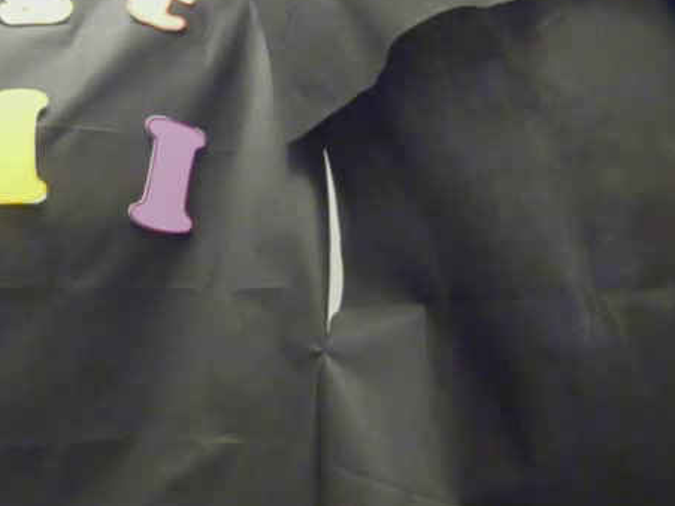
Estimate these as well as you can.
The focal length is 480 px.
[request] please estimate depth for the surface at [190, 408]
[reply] Roughly 104.6 cm.
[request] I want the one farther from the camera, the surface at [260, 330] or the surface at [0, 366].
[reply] The surface at [260, 330].
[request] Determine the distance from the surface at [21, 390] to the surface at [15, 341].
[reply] Roughly 13.2 cm.
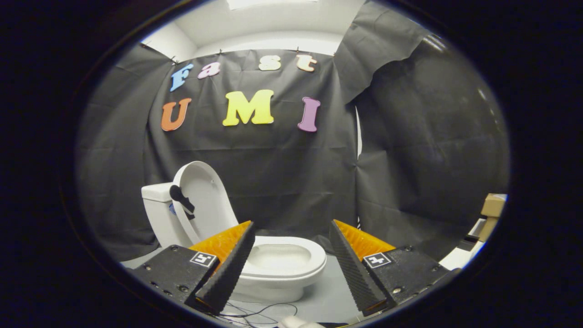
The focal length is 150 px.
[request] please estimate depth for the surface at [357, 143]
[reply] Roughly 98.9 cm.
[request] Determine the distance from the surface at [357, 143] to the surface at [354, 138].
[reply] Roughly 4.3 cm.
